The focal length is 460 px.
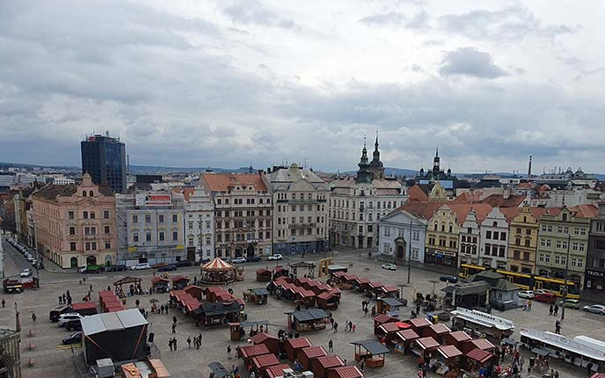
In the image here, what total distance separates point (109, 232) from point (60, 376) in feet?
154

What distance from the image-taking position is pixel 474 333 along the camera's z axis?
44948 millimetres

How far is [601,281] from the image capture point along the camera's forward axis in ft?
202

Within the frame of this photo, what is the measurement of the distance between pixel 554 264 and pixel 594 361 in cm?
3211

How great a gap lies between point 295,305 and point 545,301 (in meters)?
32.7

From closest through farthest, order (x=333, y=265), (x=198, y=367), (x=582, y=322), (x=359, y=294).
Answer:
(x=198, y=367) < (x=582, y=322) < (x=359, y=294) < (x=333, y=265)

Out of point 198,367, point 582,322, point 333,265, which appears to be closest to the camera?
point 198,367

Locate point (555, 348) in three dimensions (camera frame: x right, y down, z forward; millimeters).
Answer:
(22073, 13944, 39830)

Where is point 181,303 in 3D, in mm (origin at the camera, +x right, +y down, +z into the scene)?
(-13600, 12941, 52189)

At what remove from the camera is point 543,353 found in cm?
3993

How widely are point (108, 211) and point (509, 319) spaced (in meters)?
63.7

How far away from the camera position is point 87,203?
77974 millimetres

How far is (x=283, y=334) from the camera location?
43529mm

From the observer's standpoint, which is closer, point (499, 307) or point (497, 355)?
point (497, 355)

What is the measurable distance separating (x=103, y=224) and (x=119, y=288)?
22.4 metres

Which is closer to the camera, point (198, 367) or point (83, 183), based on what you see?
point (198, 367)

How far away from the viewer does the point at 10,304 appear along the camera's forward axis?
55.1m

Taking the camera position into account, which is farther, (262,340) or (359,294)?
(359,294)

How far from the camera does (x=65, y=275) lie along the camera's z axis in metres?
72.1

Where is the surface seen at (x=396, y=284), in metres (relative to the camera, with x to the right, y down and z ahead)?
(13.84, 14.11, 67.95)

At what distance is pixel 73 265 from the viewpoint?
77249mm

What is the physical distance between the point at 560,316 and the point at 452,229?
89.7 ft

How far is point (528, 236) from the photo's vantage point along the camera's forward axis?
69.5 metres
